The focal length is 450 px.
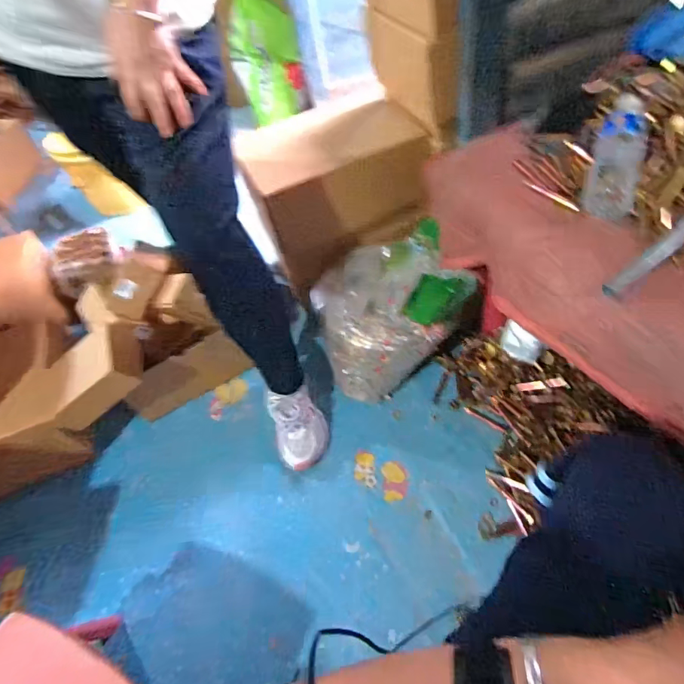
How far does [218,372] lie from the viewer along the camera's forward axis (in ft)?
3.589

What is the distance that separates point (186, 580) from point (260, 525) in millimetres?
149

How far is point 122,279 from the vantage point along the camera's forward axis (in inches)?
39.71

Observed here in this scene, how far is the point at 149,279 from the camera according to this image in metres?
1.049

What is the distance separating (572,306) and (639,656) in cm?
41.2

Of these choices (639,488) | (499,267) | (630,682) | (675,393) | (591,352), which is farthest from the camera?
(639,488)

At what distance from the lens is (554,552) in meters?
0.425

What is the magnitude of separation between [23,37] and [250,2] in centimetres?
107.4

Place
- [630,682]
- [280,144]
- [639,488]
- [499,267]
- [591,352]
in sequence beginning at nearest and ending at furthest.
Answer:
[630,682] < [591,352] < [499,267] < [639,488] < [280,144]

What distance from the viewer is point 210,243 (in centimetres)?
76.2

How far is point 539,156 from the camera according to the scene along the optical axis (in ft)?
2.059

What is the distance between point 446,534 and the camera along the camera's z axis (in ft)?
2.740

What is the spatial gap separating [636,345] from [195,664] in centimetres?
84.9

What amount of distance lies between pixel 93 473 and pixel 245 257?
22.66 inches

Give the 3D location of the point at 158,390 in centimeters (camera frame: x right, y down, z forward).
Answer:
(-39.2, 9.9, 104.9)

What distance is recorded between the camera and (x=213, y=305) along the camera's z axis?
2.679 ft

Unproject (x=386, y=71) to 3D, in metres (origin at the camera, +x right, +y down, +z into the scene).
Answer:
(0.099, -0.580, 0.899)

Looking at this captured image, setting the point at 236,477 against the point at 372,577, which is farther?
the point at 236,477

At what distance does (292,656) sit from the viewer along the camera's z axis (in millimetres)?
791

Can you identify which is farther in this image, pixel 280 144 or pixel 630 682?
pixel 280 144

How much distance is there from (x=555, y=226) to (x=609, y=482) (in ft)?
1.679

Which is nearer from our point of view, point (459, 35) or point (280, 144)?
point (459, 35)

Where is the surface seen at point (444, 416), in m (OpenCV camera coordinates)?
(0.230, 0.158, 0.969)
